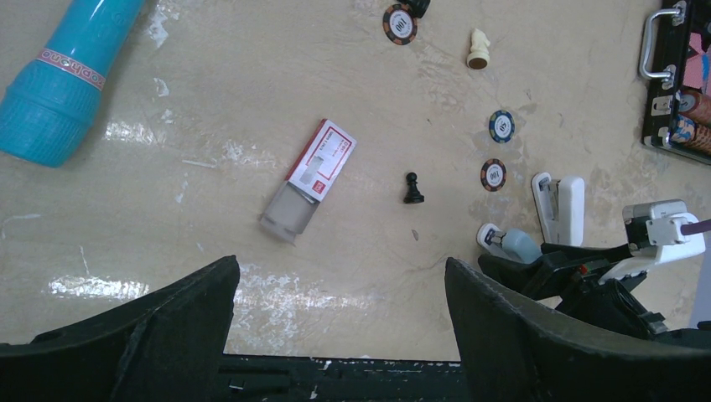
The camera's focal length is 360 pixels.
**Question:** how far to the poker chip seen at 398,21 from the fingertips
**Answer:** About 30.3 centimeters.

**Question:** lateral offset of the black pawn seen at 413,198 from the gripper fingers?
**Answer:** Should be 6.3 centimeters right.

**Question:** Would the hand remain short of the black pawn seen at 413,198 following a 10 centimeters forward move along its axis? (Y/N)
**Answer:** Y

